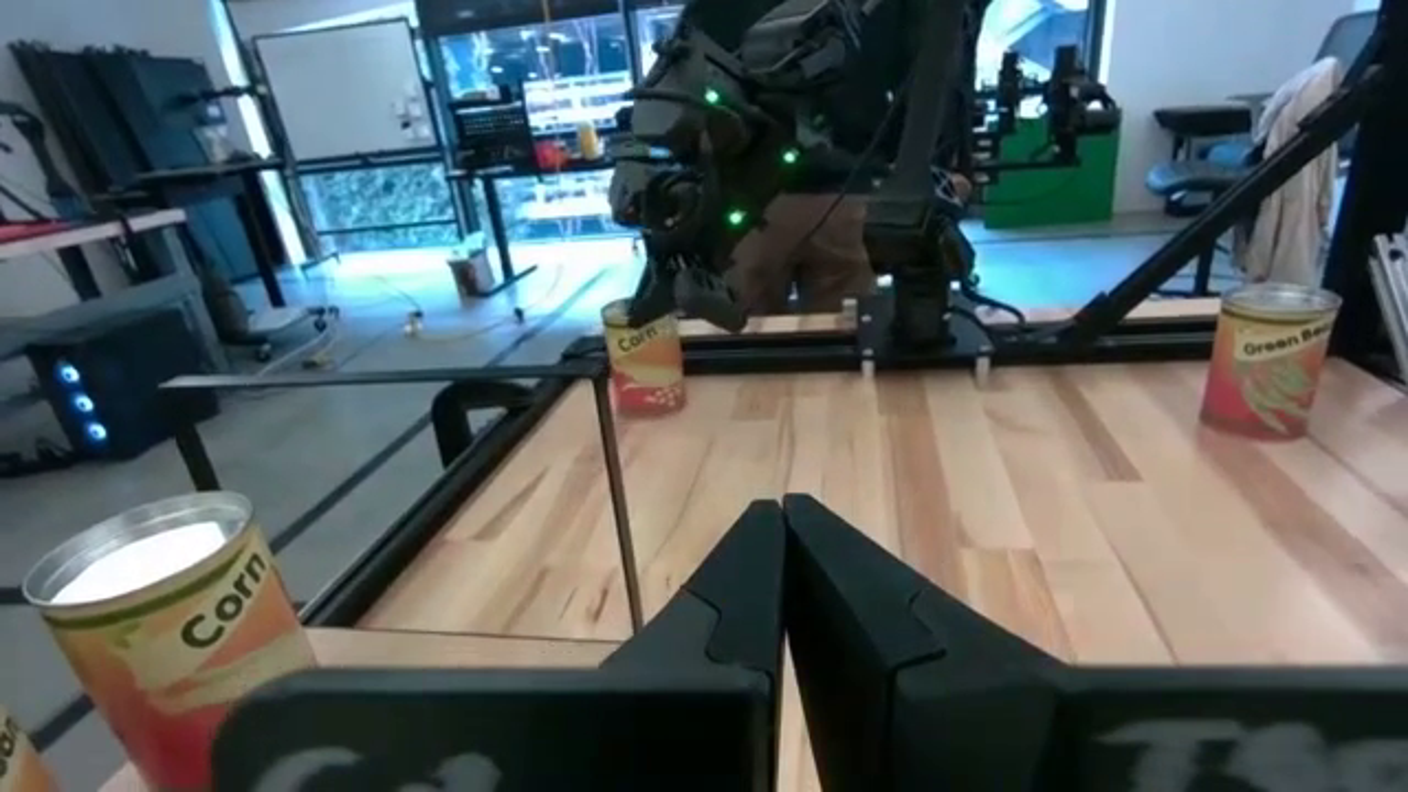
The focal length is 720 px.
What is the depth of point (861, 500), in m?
0.502
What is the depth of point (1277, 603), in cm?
37.1
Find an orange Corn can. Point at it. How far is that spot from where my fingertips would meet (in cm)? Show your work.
Where the fingertips would meet: at (777, 527), depth: about 11.0 cm
Orange Corn can: at (643, 348), depth: about 61.8 cm
Ahead = object depth - fingertip depth = 61.8 - 11.0 = 50.8 cm
Right of the fingertips: about -6.9 cm
Down from the fingertips: about -6.6 cm
Straight-line distance = sqrt(ahead^2 + right^2 + down^2) = sqrt(50.8^2 + (-6.9)^2 + (-6.6)^2) = 51.7 cm
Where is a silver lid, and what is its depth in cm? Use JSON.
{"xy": [144, 546], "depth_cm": 26.0}
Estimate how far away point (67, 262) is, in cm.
314.6
